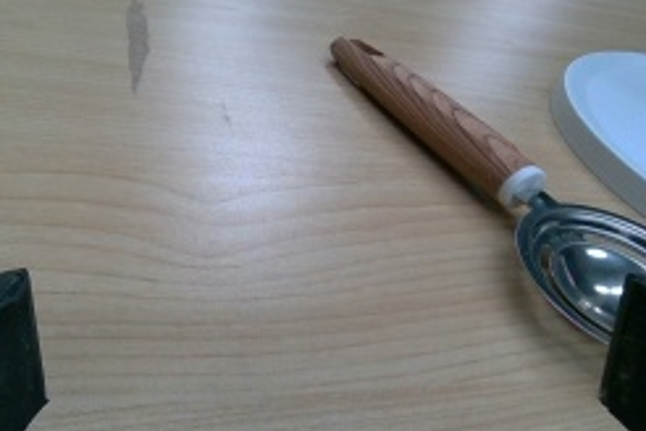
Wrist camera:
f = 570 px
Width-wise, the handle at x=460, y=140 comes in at 20mm.
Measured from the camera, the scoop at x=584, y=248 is 189mm away.
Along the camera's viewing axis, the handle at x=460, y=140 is 215mm out.
